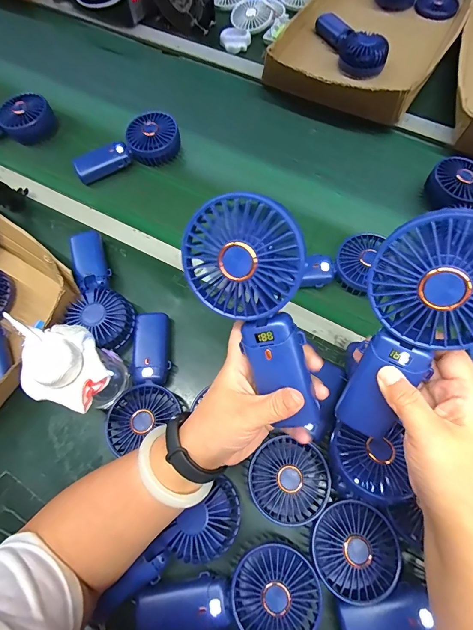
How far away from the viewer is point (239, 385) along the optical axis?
27.4 centimetres

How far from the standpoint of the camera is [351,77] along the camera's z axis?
2.132 feet

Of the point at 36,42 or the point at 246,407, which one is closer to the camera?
the point at 246,407

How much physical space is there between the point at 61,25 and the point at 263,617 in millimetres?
1173

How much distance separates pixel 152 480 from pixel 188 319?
0.774ft

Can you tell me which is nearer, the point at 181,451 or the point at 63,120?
the point at 181,451

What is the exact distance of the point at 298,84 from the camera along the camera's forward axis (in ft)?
1.988

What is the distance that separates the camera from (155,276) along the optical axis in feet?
1.628

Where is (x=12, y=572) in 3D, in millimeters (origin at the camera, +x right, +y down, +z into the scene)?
(-177, 203, 268)

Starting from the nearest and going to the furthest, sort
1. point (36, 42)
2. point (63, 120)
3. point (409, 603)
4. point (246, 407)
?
point (246, 407)
point (409, 603)
point (63, 120)
point (36, 42)

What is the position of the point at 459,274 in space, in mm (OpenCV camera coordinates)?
(132, -24, 201)

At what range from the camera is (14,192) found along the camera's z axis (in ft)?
1.776

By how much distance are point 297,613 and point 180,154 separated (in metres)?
0.655

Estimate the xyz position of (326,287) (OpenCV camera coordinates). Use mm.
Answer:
(132, -40, 500)

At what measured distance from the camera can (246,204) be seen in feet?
0.728

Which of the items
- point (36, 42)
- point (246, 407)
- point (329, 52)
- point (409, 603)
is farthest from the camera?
point (36, 42)

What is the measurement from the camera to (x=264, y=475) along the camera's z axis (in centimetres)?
39.3

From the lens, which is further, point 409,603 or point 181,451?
point 409,603

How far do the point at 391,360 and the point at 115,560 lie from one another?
304mm

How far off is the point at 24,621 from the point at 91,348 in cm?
20.9

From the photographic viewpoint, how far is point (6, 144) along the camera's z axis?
0.608 m

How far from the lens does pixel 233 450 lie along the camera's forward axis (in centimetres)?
27.6
